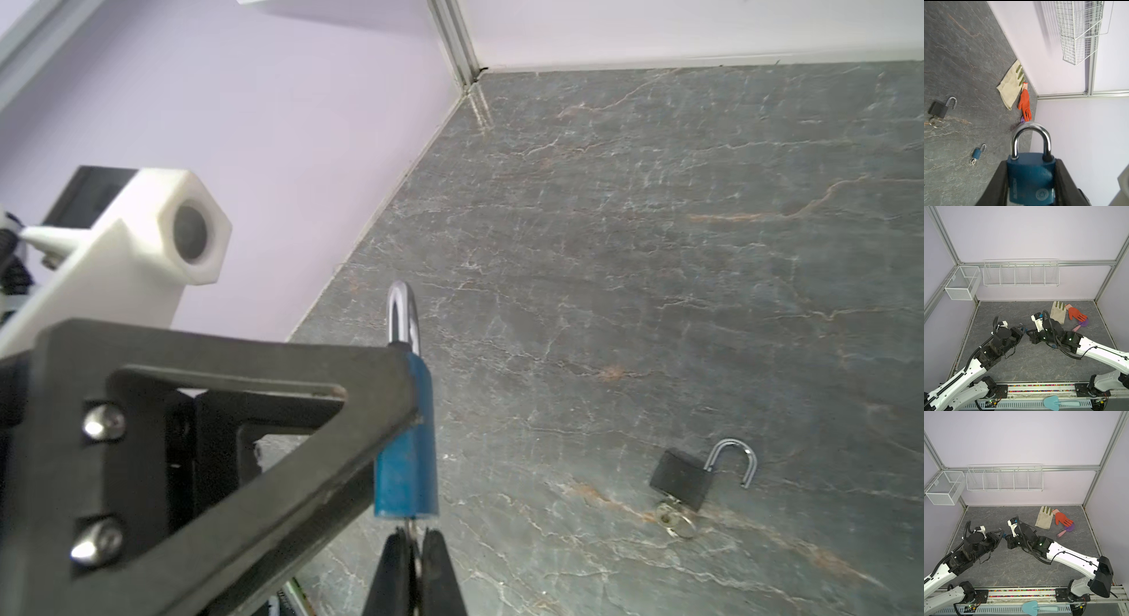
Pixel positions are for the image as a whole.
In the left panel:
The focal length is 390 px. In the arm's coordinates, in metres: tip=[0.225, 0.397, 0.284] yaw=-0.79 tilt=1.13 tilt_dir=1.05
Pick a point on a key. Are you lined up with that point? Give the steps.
Key: at (409, 513)
Going straight down, the gripper lands at: (583, 589)
Gap right in the picture ≈ 0.008 m (measured in the arm's xy plane; from this camera angle, the point appears left of the landing spot)
Gap up in the picture ≈ 0.006 m
Picture right, in the arm's axes = (cos(yaw), sin(yaw)) = (cos(-0.79), sin(-0.79)) = (0.704, -0.710)
Picture up, in the arm's axes = (-sin(yaw), cos(yaw)) = (0.710, 0.704)
Move = gap right * picture right + gap up * picture up = 0.008 * (0.704, -0.710) + 0.006 * (0.710, 0.704) = (0.010, -0.001) m
Goal = tip + move = (0.225, 0.397) + (0.010, -0.001) = (0.235, 0.396) m
Length of the move = sqrt(0.010^2 + (-0.001)^2) = 0.010 m
Lined up (within 0.02 m)? 0.010 < 0.02, so yes
